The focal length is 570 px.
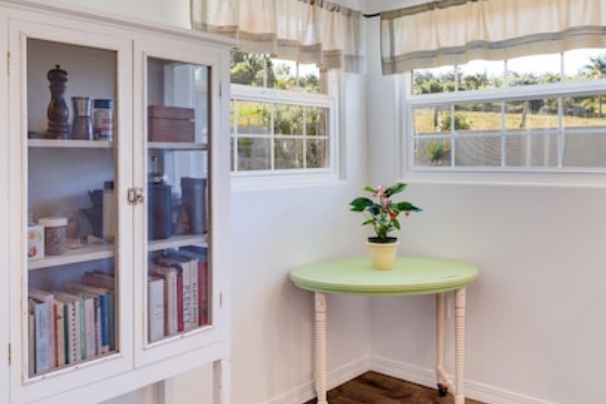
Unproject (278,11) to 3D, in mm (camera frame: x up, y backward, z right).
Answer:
(901, -2668, -114)

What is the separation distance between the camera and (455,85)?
2.98m

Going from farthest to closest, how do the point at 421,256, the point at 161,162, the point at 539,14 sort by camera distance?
the point at 421,256
the point at 539,14
the point at 161,162

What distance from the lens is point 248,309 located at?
273cm

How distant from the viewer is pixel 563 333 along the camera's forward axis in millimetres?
2602

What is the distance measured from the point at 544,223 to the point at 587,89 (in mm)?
650

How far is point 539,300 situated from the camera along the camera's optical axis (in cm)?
267

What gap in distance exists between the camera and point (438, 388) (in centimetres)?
301

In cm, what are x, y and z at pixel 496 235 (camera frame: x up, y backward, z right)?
(-17, -280, 97)

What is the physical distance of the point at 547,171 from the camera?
8.63 feet

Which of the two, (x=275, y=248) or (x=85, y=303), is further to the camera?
(x=275, y=248)

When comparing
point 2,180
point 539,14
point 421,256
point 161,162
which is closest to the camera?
point 2,180

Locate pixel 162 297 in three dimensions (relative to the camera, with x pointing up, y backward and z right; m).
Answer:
(-0.32, -1.99, -0.46)

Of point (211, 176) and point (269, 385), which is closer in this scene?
point (211, 176)

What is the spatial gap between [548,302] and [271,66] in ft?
5.76

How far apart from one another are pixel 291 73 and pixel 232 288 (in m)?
1.12

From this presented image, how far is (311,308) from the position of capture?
304cm

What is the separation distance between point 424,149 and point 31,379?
2.16 m

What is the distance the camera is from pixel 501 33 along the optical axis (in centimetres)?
265

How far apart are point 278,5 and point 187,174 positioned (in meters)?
1.07

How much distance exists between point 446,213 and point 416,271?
0.43 meters

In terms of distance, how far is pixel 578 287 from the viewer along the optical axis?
2.54 m
